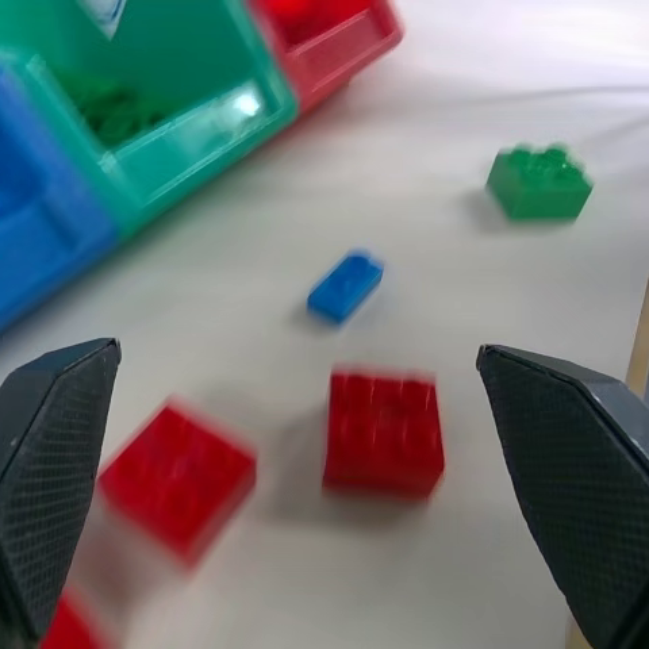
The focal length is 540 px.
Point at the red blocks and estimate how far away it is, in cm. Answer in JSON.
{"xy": [386, 429], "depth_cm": 14.7}
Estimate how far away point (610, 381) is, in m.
0.076
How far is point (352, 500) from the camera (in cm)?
14.4
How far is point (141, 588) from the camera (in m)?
0.129
